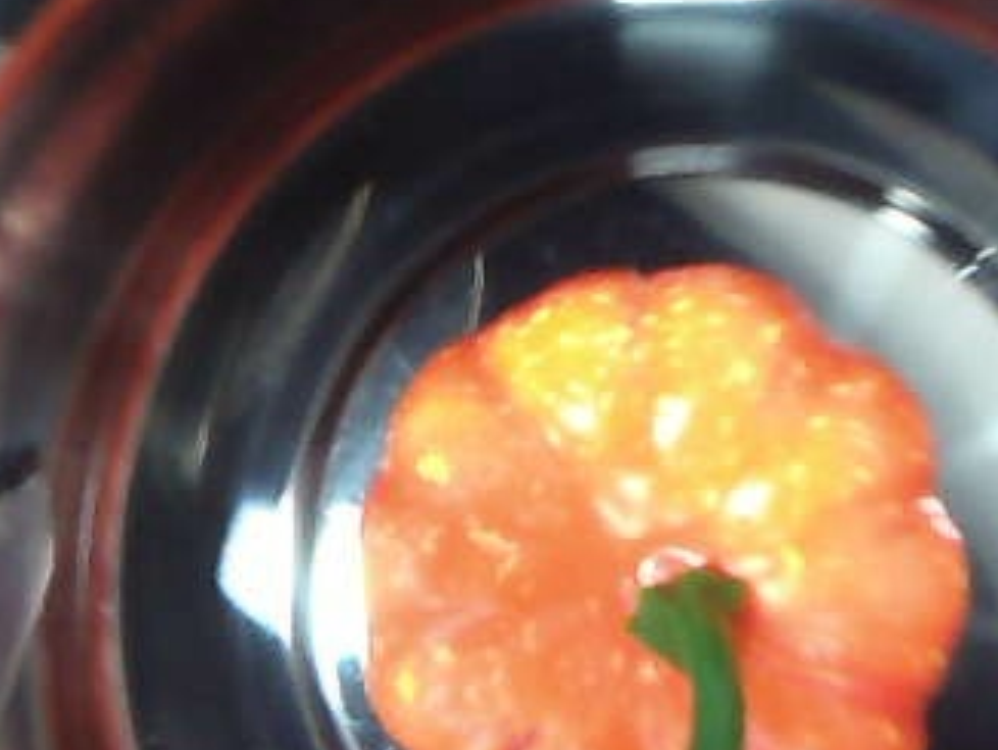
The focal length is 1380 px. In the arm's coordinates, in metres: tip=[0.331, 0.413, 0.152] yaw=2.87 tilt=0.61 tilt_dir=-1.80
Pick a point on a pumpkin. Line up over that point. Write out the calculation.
Pumpkin: at (662, 543)
Where the gripper would land: (537, 491)
Error right in the picture ≈ 0.014 m
Error up in the picture ≈ -0.005 m
Picture right, in the arm's axes = (cos(yaw), sin(yaw)) = (cos(2.87), sin(2.87)) = (-0.963, 0.268)
Picture up, in the arm's axes = (-sin(yaw), cos(yaw)) = (-0.268, -0.963)
Move = error right * picture right + error up * picture up = 0.014 * (-0.963, 0.268) + (-0.005) * (-0.268, -0.963) = (-0.012, 0.009) m
Target = tip + move = (0.331, 0.413) + (-0.012, 0.009) = (0.319, 0.422) m
Length of the move = sqrt((-0.012)^2 + 0.009^2) = 0.015 m
Lined up to begin with (within 0.02 m)? 0.015 < 0.02, so yes
